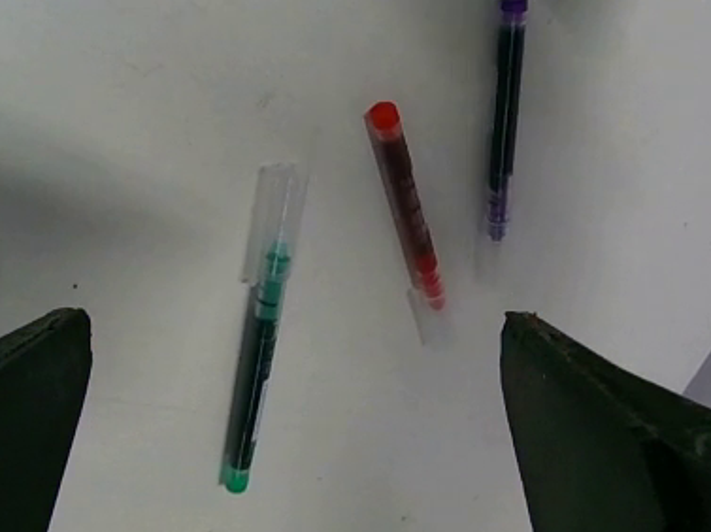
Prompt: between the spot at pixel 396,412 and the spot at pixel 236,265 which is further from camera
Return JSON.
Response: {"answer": "spot at pixel 396,412"}

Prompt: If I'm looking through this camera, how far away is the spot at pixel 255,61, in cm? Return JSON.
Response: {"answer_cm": 21.3}

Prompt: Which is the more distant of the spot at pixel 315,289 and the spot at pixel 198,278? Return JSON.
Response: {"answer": "spot at pixel 315,289"}

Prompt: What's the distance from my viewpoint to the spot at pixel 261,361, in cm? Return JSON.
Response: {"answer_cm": 27.0}

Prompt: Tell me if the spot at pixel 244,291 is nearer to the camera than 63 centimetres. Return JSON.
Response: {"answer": true}

